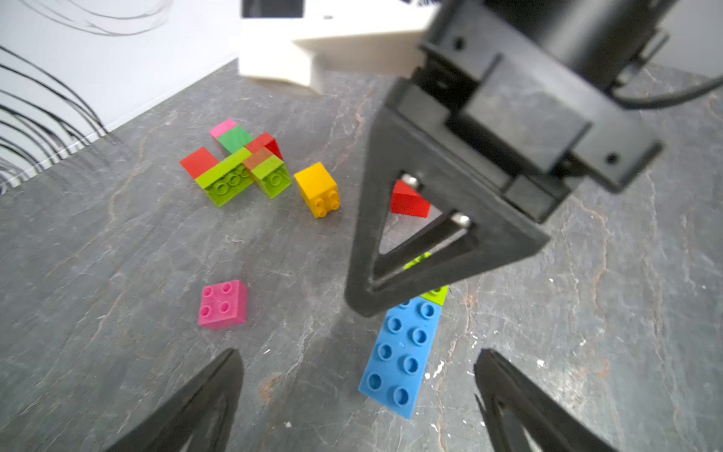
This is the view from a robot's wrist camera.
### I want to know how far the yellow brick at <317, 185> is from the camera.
26cm

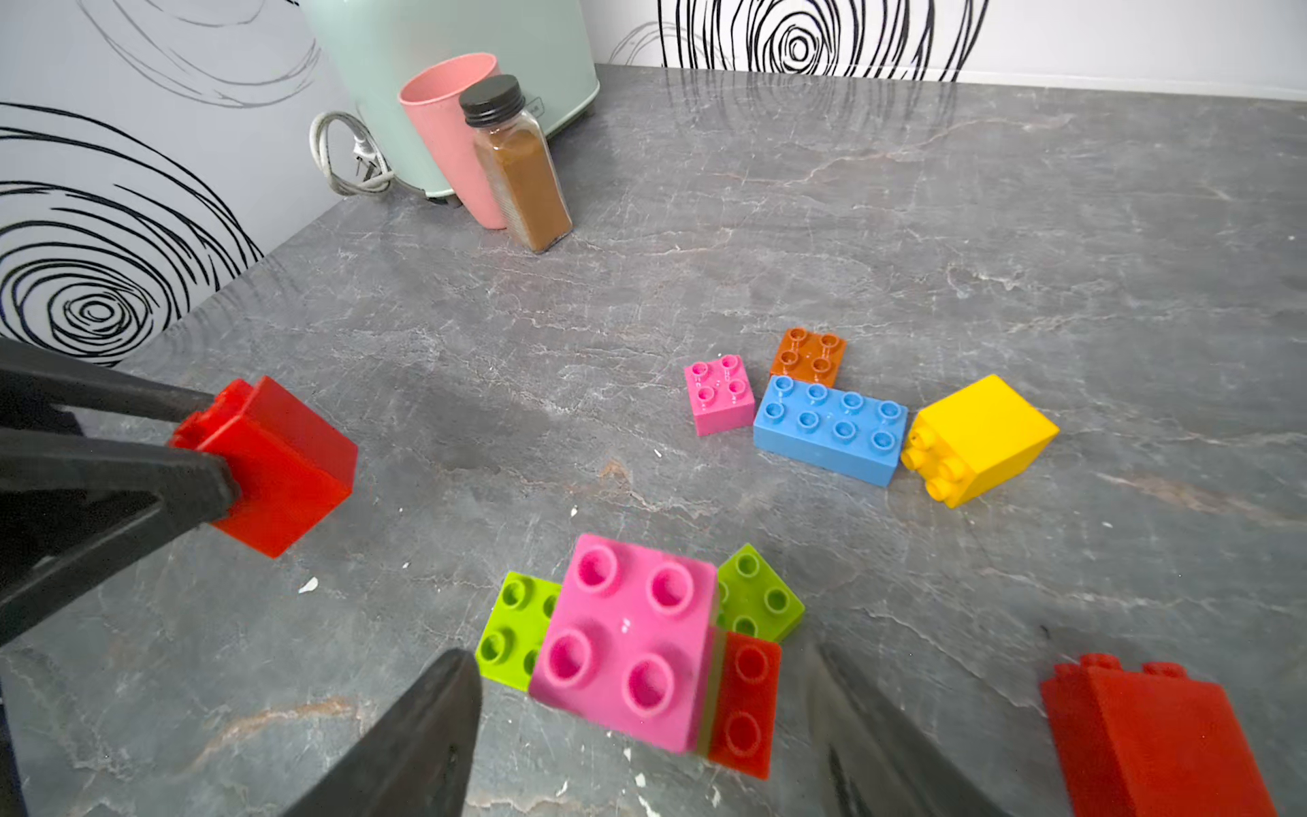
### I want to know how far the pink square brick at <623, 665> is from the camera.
9cm

